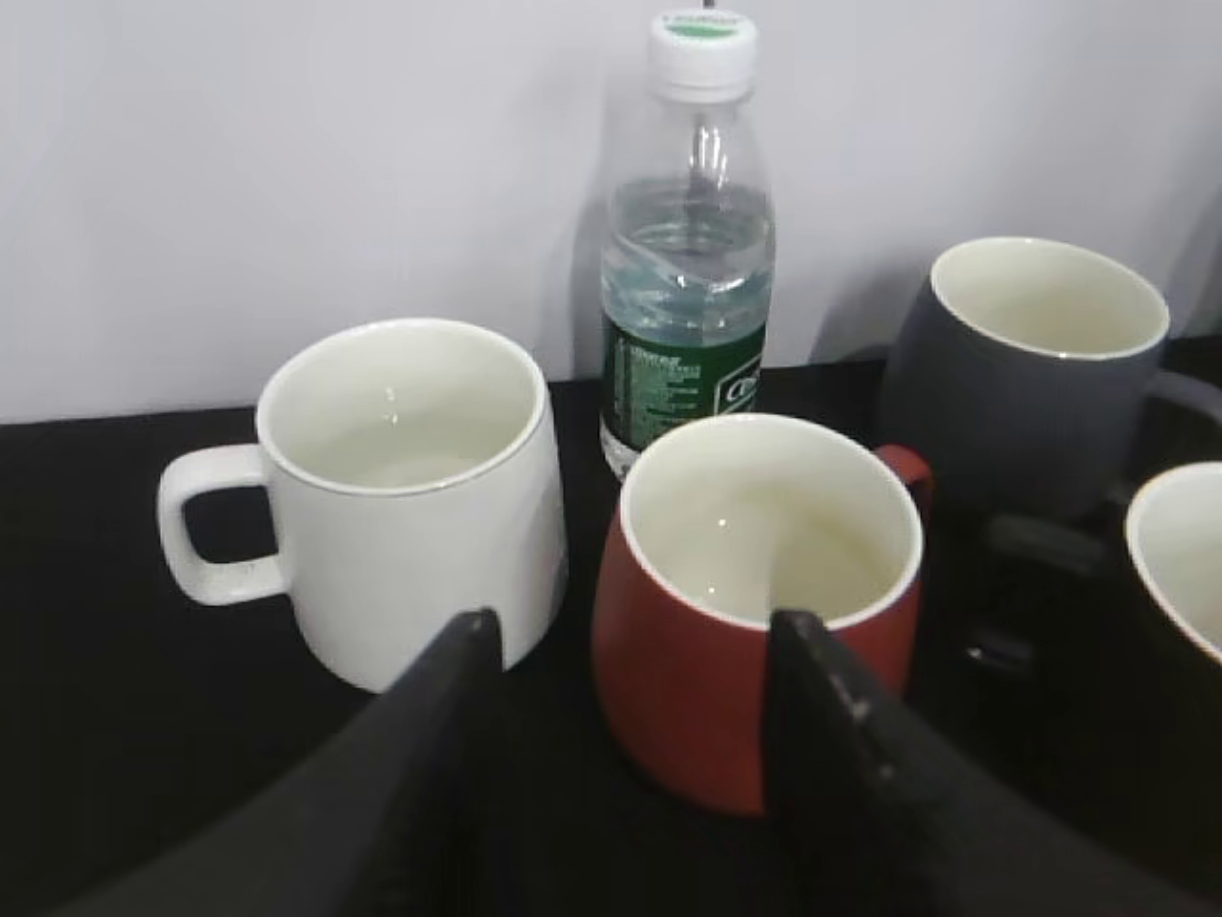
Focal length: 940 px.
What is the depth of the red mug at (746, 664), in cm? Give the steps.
True size ≈ 10.4 cm
Edge pixels: (722, 810), (788, 416)
Size in the image = √((788 − 722)² + (810 − 416)²) = 399 px
Distance = focal length × true size / size in the image = 940 × 10.4 / 399 = 24.5 cm
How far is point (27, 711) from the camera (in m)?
0.270
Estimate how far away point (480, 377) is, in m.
0.294
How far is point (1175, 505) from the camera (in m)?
0.240
